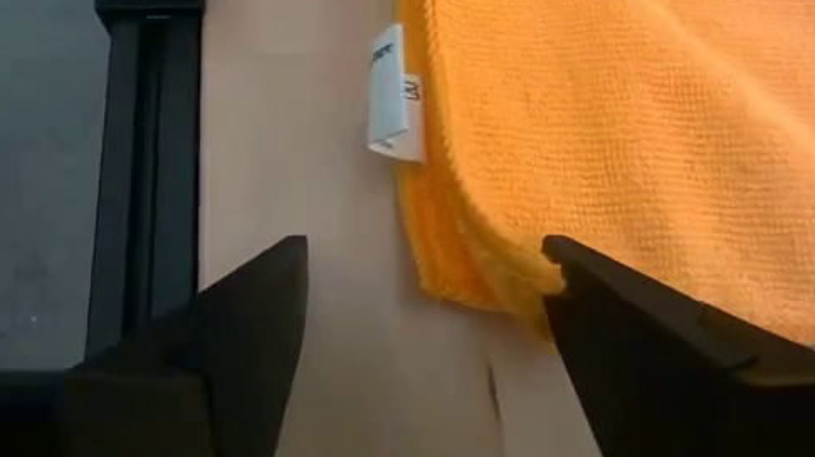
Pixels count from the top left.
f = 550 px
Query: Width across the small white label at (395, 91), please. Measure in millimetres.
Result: approx. 11 millimetres
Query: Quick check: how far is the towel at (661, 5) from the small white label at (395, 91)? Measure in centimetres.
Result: approx. 8.2 centimetres
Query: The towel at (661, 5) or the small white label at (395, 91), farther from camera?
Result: the towel
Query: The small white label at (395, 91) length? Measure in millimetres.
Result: approx. 29 millimetres
